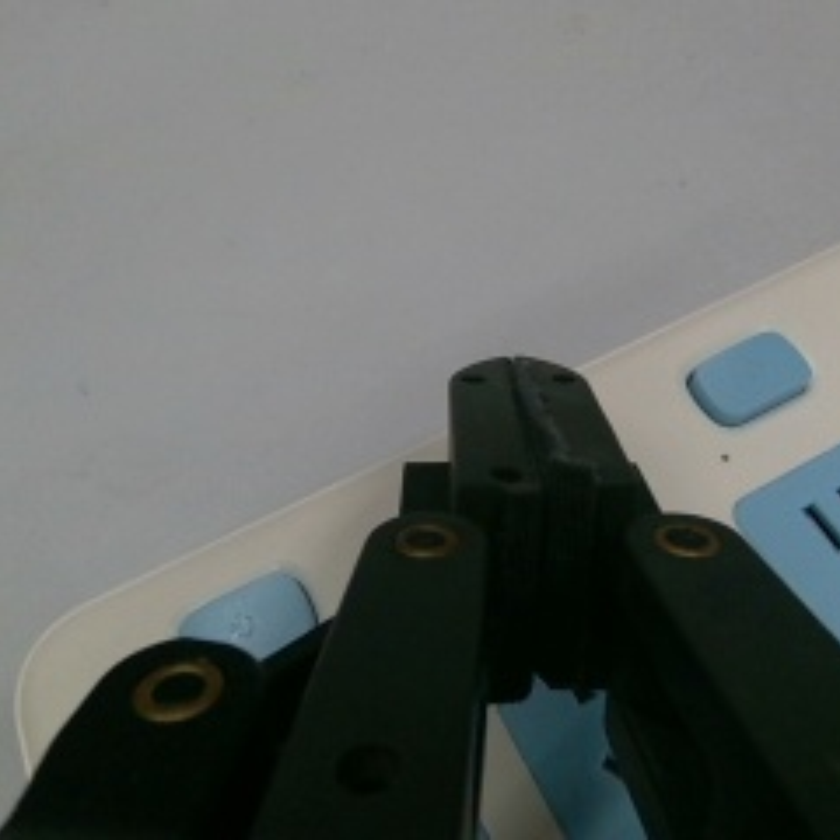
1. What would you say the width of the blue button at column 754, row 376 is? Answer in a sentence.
The blue button at column 754, row 376 measures 1.1 cm across.
